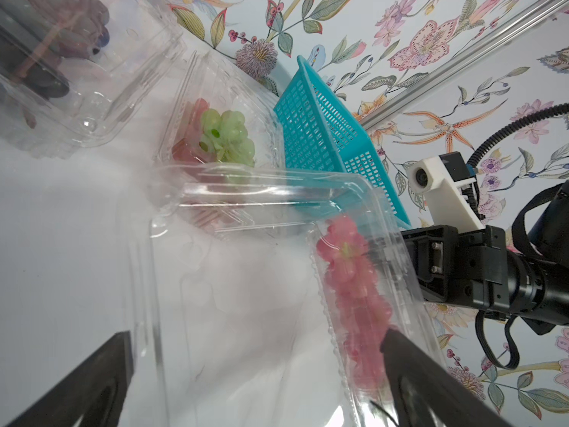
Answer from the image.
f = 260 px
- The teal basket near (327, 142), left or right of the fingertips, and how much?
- Right: 9.4 centimeters.
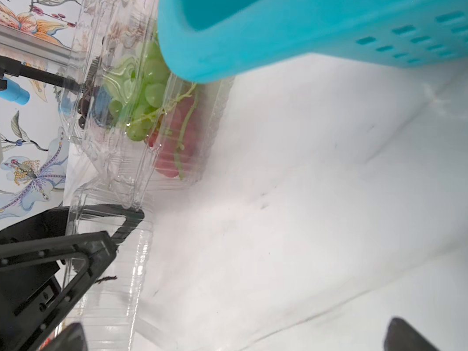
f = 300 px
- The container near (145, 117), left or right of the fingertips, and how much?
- Left: 6.7 centimeters.
